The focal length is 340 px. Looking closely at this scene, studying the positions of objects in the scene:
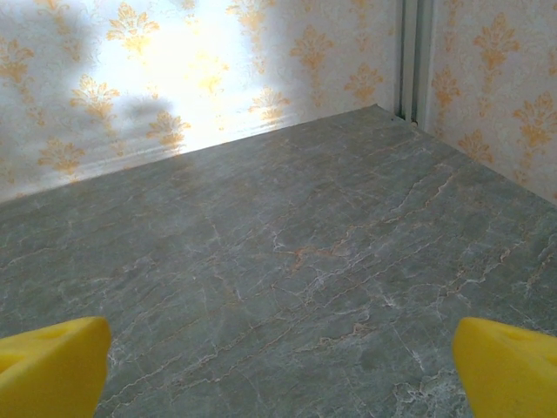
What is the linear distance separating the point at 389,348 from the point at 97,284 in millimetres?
234

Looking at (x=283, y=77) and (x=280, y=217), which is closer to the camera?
(x=280, y=217)

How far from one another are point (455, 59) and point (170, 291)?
416mm

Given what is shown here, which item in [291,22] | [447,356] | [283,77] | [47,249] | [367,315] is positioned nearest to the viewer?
[447,356]

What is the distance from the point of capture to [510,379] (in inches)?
2.83

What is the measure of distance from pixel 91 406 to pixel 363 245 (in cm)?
21.9

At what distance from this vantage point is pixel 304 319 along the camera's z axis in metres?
0.224

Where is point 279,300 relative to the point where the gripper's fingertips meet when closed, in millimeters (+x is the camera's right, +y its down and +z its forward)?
(-2, 31, 146)

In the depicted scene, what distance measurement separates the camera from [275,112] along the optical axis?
48.5 cm

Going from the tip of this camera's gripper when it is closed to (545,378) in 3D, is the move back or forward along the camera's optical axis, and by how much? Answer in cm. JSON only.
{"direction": "back", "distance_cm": 3.0}

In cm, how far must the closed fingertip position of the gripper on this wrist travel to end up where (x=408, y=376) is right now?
12.6

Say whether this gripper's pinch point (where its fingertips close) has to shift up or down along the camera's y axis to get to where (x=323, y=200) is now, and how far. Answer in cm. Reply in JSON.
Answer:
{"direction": "up", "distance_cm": 4.0}

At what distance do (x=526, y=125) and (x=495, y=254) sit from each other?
0.597 ft

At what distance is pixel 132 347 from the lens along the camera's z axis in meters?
0.227

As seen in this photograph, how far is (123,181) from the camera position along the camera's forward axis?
438mm

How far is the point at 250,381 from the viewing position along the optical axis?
19.5 centimetres

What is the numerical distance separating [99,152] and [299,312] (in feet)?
1.213

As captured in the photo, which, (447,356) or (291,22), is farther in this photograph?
(291,22)

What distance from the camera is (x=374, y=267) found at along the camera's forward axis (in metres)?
0.251

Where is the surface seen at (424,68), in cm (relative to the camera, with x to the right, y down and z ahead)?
(19.4, -18.8, 46.1)

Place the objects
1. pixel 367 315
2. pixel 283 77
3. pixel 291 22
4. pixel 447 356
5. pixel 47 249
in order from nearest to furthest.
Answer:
1. pixel 447 356
2. pixel 367 315
3. pixel 47 249
4. pixel 291 22
5. pixel 283 77

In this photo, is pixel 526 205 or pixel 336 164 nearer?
pixel 526 205

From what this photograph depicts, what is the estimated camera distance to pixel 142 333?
0.234m

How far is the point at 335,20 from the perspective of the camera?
442mm

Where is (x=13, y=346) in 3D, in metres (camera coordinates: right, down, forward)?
(-0.059, 0.030, 0.074)

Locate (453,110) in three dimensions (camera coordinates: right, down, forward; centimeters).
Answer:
(22.5, -12.5, 44.2)

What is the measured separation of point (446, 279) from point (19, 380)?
0.769 ft
